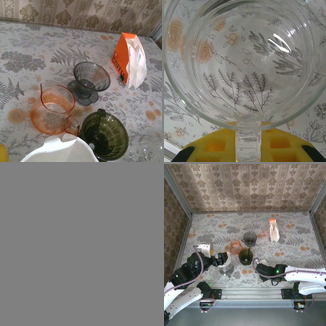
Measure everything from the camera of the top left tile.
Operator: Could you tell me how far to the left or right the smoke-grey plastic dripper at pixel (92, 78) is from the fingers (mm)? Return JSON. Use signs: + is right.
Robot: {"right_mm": 24}
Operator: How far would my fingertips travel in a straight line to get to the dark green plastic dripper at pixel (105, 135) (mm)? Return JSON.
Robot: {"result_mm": 300}
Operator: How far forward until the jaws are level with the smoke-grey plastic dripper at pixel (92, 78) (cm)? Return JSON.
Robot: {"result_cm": 37.0}
